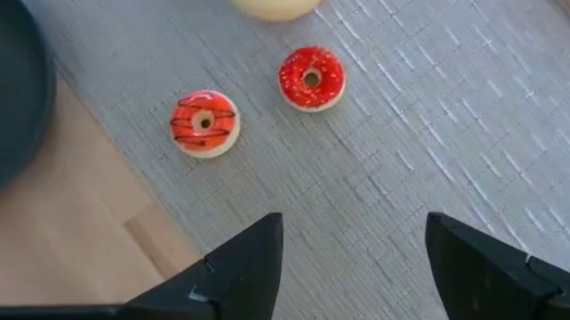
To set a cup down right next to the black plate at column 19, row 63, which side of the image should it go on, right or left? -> Left.
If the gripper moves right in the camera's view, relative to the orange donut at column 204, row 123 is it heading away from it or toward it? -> Away from it.
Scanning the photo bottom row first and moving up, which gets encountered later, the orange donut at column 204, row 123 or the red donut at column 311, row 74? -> The red donut.
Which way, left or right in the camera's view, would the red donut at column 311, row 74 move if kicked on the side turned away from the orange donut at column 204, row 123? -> Left.
